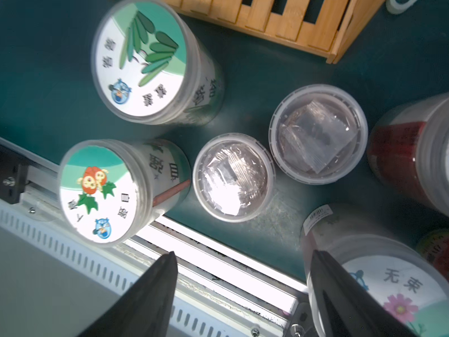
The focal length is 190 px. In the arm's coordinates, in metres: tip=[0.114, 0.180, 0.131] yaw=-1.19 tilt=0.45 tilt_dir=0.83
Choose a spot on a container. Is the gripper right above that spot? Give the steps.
Container: pixel (123, 183)
Going straight down, the gripper lands at: (257, 220)
Error right in the image ~ -0.105 m
Error up in the image ~ 0.027 m
Image right, in the arm's axes = (cos(yaw), sin(yaw)) = (cos(-1.19), sin(-1.19)) = (0.372, -0.928)
Image up, in the arm's axes = (-sin(yaw), cos(yaw)) = (0.928, 0.372)
Move = error right * image right + error up * image up = -0.105 * (0.372, -0.928) + 0.027 * (0.928, 0.372) = (-0.014, 0.107) m
Goal = tip + move = (0.114, 0.180) + (-0.014, 0.107) = (0.100, 0.287) m
Length of the move = sqrt((-0.014)**2 + 0.107**2) = 0.108 m
Lined up (within 0.02 m)? 0.108 >= 0.02, so no
